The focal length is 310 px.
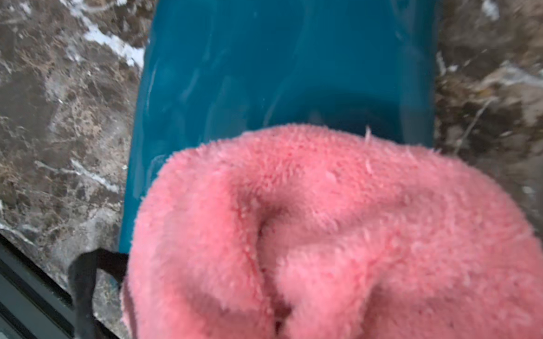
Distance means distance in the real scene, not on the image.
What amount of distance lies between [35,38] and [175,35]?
164 millimetres

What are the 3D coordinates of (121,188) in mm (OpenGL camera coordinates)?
(-100, -13, -207)

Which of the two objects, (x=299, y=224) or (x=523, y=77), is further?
(x=523, y=77)

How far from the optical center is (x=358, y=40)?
0.132 meters

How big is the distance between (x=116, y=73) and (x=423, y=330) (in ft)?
0.718

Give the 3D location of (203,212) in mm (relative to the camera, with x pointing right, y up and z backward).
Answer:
(-18, -11, -83)

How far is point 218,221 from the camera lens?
3.21 inches

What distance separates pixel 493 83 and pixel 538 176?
41 mm

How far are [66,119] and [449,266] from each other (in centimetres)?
25.0

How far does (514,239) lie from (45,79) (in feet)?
0.946

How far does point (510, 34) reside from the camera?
5.40 inches

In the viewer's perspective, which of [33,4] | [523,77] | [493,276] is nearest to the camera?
[493,276]

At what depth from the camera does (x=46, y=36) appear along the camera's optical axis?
0.783 feet

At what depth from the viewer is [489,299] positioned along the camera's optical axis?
0.242ft

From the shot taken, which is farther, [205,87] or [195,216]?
[205,87]

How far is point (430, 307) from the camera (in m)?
0.076

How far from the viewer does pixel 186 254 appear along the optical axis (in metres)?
0.081

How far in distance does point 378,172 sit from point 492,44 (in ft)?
0.327

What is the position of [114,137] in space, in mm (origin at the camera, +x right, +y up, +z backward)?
(-104, 19, -211)

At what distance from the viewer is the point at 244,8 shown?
0.136 metres

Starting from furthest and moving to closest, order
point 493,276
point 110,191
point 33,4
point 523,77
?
point 33,4
point 110,191
point 523,77
point 493,276

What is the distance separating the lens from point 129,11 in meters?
0.212

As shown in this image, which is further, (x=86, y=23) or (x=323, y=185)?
(x=86, y=23)
